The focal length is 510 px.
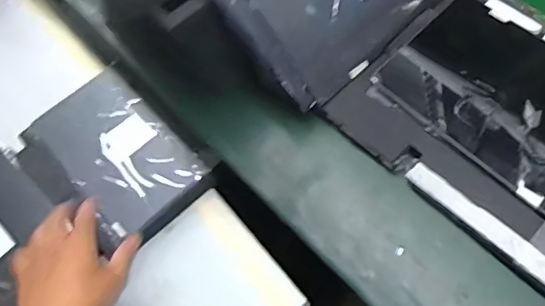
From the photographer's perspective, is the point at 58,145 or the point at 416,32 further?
the point at 58,145

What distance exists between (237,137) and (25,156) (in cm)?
34.6

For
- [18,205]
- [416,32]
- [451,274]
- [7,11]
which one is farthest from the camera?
[7,11]

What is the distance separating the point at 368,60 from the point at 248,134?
159 mm

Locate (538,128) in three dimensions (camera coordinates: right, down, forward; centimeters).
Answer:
(43.2, -3.8, 75.8)

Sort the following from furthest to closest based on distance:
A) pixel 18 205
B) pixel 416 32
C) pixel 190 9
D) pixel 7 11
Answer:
pixel 7 11 → pixel 18 205 → pixel 416 32 → pixel 190 9

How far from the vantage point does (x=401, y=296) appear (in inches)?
19.26

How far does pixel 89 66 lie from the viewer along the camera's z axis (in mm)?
961

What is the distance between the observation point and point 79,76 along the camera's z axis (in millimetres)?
958

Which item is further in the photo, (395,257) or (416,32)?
(416,32)

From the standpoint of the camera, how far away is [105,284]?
560 millimetres

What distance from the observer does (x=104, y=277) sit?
1.862 ft

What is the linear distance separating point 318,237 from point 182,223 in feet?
0.815

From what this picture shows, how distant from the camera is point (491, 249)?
46.3cm

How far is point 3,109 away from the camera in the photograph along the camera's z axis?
932 mm

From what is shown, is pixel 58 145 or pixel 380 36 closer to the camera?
pixel 380 36

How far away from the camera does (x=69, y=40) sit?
951mm

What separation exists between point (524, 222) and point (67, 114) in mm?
633

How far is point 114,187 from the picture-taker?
73.2cm

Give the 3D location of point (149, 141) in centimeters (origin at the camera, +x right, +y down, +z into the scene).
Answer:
(-15.6, -1.8, 75.3)

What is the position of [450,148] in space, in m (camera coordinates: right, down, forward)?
(0.184, -0.003, 0.501)

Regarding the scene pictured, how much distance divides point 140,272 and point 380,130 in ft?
1.203

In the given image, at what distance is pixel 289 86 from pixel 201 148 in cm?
20.4
